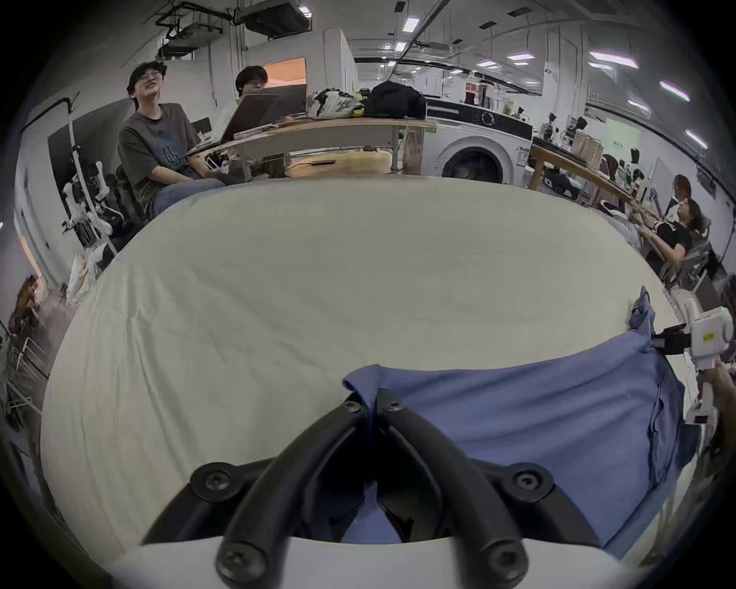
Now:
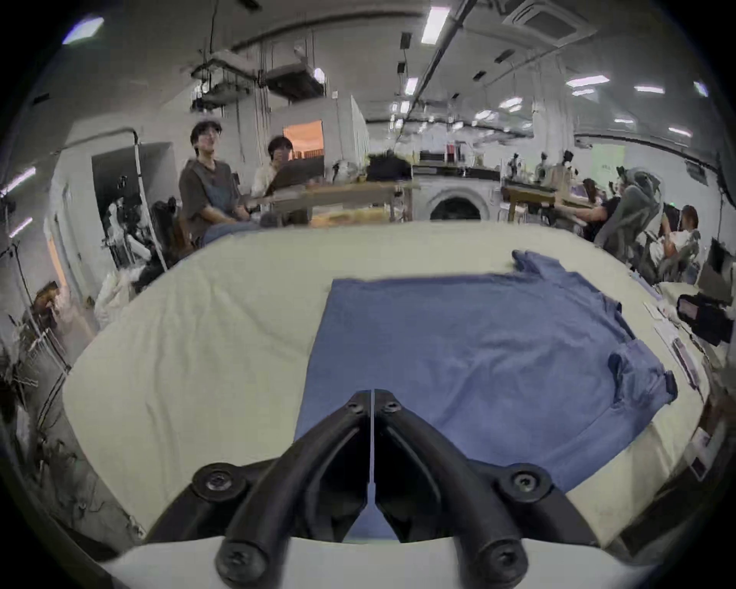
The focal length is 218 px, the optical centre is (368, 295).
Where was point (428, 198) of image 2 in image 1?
[442, 146]
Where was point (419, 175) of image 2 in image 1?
[434, 114]
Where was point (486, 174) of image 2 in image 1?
[515, 125]
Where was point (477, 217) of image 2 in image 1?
[498, 177]
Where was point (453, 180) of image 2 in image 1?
[473, 127]
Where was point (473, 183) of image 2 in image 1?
[497, 134]
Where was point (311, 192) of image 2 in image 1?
[286, 130]
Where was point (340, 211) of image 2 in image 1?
[325, 154]
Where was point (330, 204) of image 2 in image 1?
[313, 149]
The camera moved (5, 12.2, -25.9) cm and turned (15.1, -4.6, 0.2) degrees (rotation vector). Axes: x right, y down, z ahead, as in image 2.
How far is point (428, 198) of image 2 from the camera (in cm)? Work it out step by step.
Same point in image 1: (442, 146)
Lens distortion: too large to triangulate
Depth by eye ≈ 118.2 cm
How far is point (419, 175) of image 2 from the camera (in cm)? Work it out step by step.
Same point in image 1: (434, 114)
Lens distortion: too large to triangulate
Depth by eye ≈ 111.3 cm
